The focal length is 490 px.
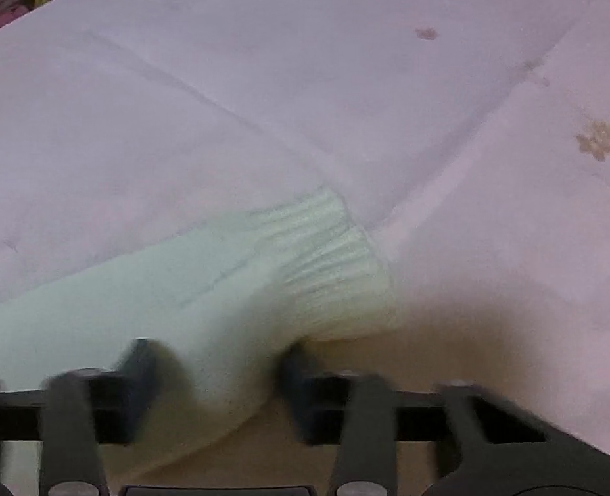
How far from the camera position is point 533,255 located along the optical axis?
0.566ft

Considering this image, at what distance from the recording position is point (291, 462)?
13.6 centimetres

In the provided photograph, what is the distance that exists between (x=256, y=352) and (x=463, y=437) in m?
0.082

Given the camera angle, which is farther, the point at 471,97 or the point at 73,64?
the point at 73,64

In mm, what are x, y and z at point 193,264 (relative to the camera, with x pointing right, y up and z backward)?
(-43, -6, -185)

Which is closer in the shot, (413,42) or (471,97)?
(471,97)

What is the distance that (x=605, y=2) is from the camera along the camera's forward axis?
306mm

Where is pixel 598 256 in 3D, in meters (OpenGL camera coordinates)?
(0.116, -0.004, -0.168)

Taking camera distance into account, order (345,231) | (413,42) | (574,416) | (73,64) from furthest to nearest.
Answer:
(73,64)
(413,42)
(345,231)
(574,416)

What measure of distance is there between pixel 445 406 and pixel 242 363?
73 millimetres

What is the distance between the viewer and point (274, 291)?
16.7 centimetres

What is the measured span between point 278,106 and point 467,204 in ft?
0.371

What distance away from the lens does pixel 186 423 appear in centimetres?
13.7

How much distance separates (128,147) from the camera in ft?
0.794

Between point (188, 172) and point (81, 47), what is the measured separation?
212mm

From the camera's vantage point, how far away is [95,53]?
0.328 meters

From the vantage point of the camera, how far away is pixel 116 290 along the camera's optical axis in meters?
0.180

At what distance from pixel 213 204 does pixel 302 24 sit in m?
0.176

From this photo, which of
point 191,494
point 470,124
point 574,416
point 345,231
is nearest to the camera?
point 191,494

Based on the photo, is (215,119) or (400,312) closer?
(400,312)

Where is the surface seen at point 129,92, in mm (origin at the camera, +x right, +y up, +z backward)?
(-107, 97, -280)

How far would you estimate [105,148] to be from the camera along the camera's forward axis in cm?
24.3

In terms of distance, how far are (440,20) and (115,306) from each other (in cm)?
27.0
